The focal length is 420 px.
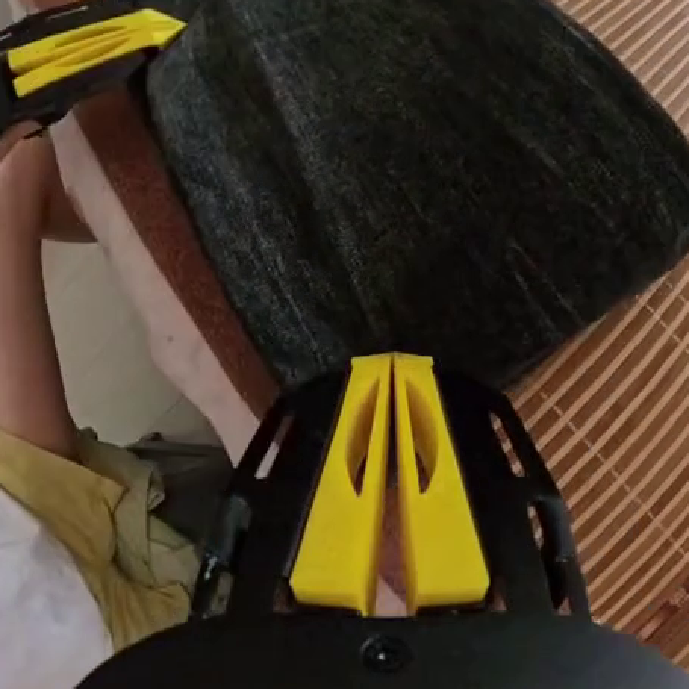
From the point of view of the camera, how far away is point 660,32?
0.723 feet

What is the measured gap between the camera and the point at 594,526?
0.21 metres

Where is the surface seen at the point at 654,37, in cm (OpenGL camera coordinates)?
(24.0, 24.2, -22.1)

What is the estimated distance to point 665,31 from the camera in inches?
8.64

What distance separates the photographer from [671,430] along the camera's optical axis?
0.655ft

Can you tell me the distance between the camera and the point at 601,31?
0.23 metres

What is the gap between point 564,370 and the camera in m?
0.22

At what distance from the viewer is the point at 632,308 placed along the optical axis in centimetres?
21.2

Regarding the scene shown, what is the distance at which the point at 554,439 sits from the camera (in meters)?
0.22

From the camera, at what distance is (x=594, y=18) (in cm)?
23.4
